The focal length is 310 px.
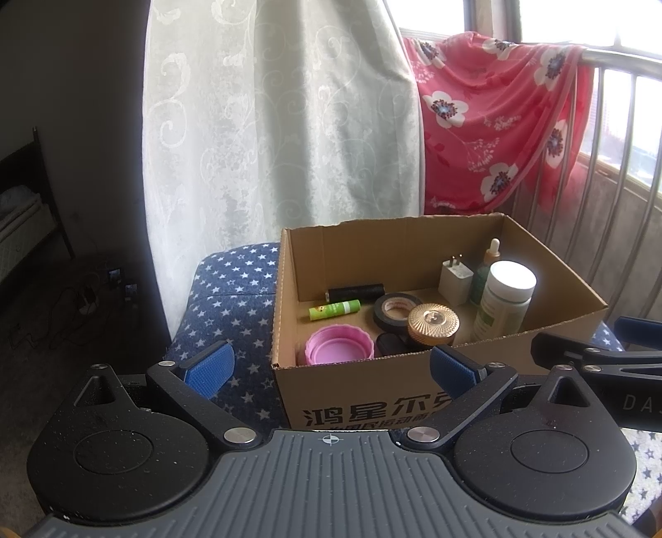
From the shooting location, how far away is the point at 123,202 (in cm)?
120.3

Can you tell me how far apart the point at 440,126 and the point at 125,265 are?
1.63m

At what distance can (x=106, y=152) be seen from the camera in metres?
1.07

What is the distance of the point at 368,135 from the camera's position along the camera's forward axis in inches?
40.16

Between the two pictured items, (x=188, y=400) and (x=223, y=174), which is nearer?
(x=188, y=400)

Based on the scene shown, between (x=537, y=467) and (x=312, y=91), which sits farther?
(x=312, y=91)

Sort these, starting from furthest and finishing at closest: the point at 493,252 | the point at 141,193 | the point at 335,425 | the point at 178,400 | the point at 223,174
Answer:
the point at 223,174 → the point at 493,252 → the point at 141,193 → the point at 335,425 → the point at 178,400

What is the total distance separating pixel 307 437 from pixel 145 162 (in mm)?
331

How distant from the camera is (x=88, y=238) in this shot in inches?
48.71

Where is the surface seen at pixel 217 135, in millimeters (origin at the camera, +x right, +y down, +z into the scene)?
(-200, -267, 496)

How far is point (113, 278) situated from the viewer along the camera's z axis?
1230mm

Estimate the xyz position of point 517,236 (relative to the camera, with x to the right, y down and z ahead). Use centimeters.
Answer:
(25.0, -6.4, 36.3)

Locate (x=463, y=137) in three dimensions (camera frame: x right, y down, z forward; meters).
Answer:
(0.611, -0.671, 1.238)

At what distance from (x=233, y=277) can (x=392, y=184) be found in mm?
838

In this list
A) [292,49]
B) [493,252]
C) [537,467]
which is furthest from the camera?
[292,49]

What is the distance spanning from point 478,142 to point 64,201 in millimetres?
1980

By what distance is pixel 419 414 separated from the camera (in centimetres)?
25.8

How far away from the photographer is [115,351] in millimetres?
992

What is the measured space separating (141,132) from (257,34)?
2.113 ft

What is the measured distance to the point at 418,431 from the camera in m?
0.06

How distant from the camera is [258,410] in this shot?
0.29 m

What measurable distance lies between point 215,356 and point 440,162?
1467 mm

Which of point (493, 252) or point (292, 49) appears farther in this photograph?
point (292, 49)
